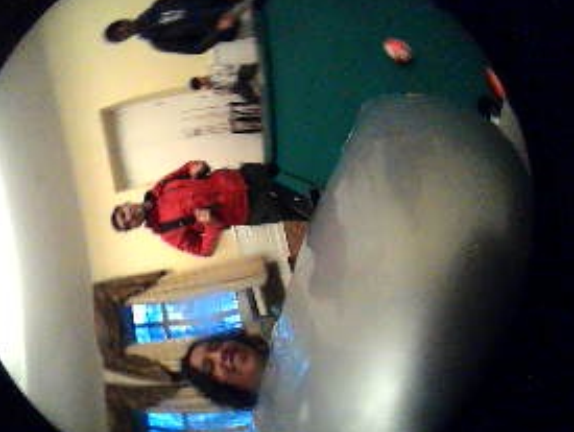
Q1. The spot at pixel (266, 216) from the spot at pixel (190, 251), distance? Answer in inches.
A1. 22.1

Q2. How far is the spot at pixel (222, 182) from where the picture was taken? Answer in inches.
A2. 38.4

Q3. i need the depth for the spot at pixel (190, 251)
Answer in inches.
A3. 36.5

